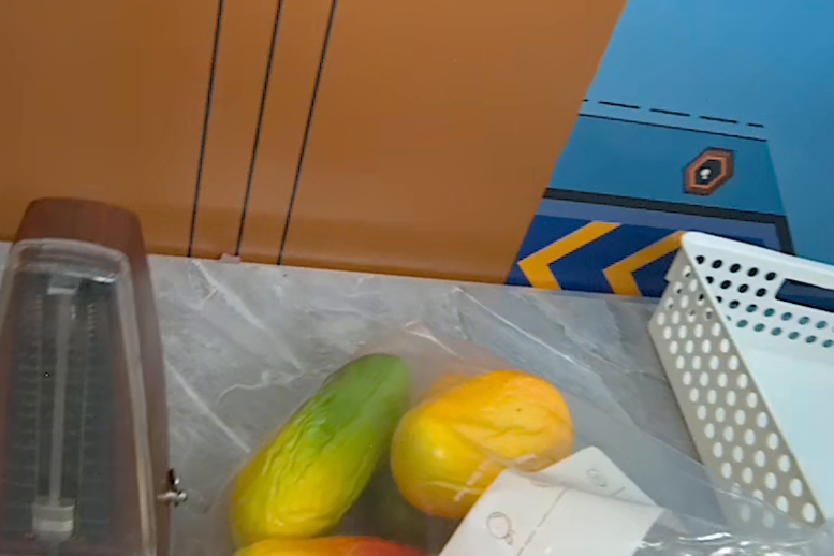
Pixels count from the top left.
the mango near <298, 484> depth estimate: 0.344 m.
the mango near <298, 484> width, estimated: 0.048 m.
